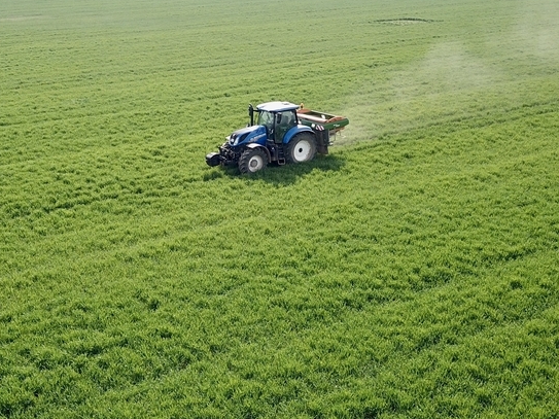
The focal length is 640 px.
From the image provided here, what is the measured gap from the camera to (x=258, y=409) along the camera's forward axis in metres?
9.92

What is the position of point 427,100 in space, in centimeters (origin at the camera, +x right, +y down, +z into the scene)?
(636, -474, 2789)

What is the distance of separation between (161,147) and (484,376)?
563 inches

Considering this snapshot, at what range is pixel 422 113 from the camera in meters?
25.8

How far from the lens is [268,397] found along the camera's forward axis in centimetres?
1013

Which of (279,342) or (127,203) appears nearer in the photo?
(279,342)

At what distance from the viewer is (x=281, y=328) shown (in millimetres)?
11838

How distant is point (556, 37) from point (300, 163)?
101 feet

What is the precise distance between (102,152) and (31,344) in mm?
11111

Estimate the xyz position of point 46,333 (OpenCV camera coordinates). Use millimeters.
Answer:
(-4311, 2287, 11594)

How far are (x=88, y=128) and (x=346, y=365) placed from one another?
17.0 metres

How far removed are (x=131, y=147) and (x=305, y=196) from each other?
7.44m

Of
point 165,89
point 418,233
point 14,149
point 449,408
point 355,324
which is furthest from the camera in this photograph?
point 165,89

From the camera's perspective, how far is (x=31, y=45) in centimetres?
4399

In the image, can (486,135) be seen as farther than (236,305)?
Yes

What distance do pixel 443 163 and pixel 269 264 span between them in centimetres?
873

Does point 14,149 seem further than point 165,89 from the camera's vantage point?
No

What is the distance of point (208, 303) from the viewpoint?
12564mm

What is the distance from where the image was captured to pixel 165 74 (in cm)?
3456

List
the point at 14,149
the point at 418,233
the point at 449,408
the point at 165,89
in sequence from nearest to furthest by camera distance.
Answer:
the point at 449,408, the point at 418,233, the point at 14,149, the point at 165,89

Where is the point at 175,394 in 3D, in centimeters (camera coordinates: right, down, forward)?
(-167, 294, 1018)

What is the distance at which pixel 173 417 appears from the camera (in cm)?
973

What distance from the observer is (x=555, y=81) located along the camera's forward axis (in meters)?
30.8
